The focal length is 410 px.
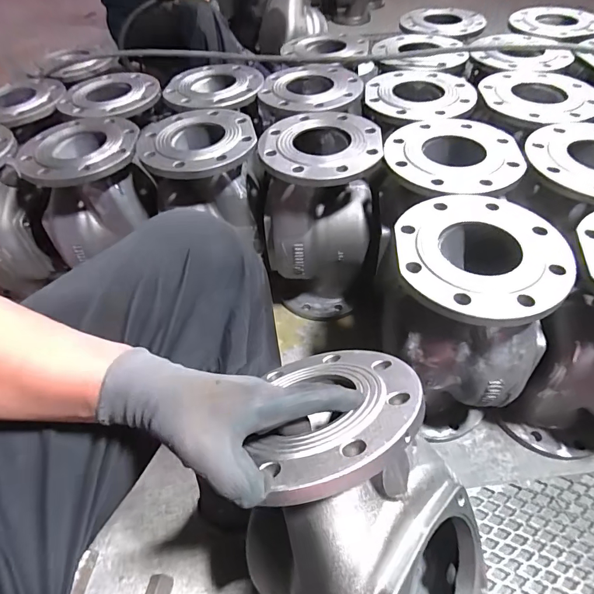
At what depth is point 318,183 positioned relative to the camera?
638 mm

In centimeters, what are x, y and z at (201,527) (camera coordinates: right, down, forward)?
(-15.4, 37.0, 66.1)

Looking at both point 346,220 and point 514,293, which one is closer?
point 514,293

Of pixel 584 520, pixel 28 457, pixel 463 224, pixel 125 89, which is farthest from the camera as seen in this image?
pixel 125 89

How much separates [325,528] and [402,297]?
0.352 meters

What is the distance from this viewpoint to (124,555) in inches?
25.39

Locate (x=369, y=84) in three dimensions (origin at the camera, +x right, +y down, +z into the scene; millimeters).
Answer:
(143, -421, 814)

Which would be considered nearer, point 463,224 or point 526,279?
point 526,279

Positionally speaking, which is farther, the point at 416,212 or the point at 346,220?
the point at 346,220

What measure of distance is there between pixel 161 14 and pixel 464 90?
2.892ft

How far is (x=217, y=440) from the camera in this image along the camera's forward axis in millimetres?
284

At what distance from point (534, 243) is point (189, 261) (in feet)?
1.374

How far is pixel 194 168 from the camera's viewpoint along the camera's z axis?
675 millimetres

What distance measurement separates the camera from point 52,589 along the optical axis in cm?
33.0

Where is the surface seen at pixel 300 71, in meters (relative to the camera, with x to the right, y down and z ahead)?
(0.008, -0.476, 0.869)

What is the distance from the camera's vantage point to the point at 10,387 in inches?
11.53

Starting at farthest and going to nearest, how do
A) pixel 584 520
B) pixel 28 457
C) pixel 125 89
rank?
pixel 125 89 → pixel 584 520 → pixel 28 457

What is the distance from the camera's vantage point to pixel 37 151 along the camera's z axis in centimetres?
71.8

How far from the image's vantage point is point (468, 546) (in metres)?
0.429

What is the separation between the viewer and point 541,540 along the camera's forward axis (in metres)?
0.617

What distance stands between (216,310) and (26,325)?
5.86 inches

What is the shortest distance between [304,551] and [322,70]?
2.831ft

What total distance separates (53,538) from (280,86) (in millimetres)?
815
